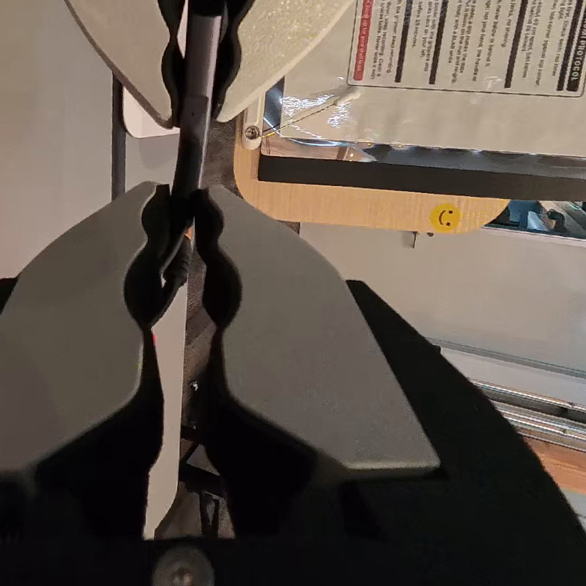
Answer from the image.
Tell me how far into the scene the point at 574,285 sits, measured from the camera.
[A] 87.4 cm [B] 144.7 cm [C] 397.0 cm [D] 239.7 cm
[C]
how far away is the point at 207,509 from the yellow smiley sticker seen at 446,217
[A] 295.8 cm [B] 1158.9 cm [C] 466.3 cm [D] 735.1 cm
[A]
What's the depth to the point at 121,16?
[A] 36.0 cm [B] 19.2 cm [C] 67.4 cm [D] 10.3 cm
[D]
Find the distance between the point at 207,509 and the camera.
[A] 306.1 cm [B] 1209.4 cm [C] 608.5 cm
[A]
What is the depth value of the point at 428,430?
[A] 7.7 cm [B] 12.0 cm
[A]
